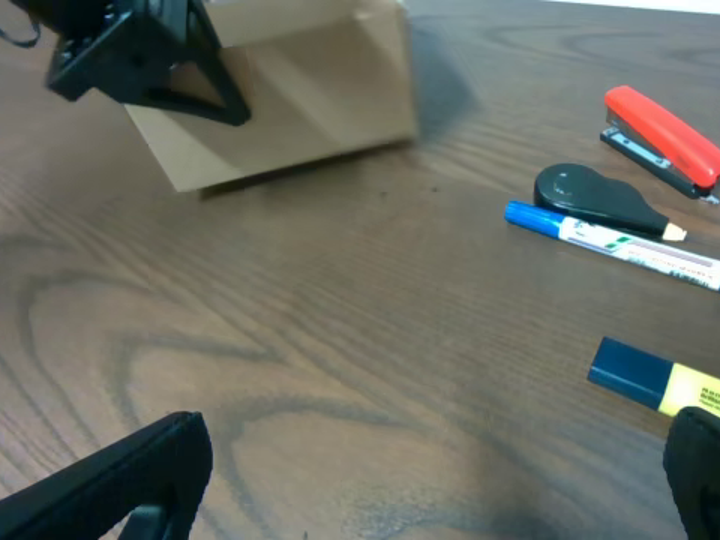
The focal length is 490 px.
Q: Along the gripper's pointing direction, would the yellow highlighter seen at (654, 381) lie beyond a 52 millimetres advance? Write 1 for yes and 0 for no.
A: 1
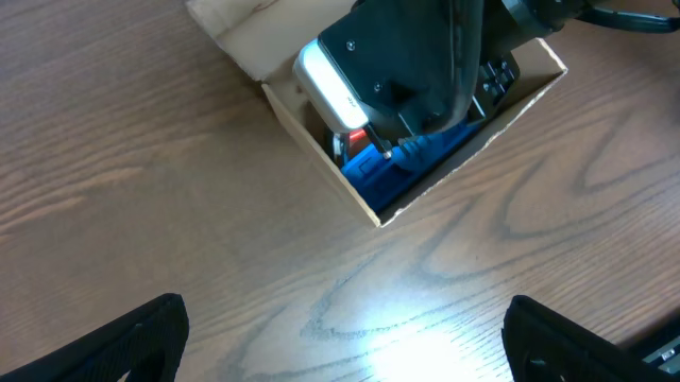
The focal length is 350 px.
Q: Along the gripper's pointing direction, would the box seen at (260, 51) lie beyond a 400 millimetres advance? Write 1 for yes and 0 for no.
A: 0
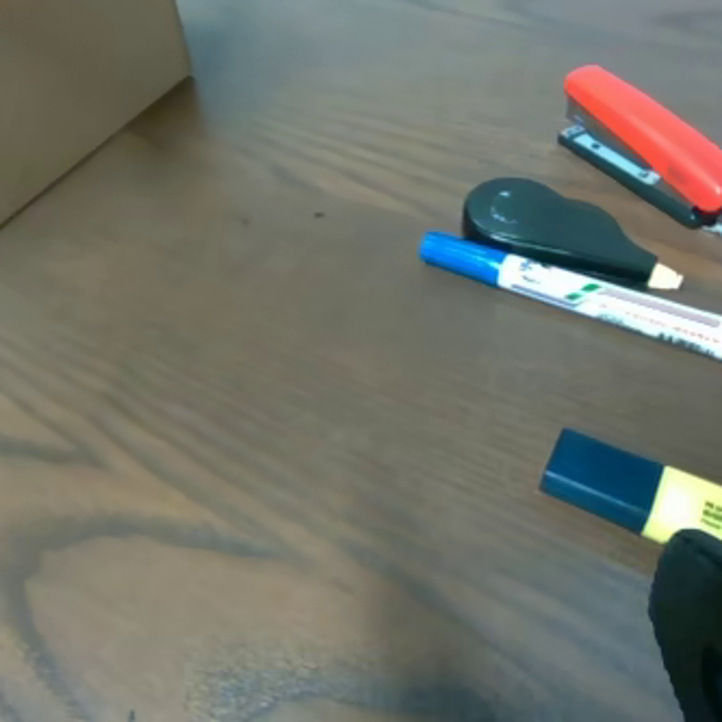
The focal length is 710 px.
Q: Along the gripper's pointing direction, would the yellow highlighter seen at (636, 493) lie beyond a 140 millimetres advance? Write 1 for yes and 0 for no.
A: 0
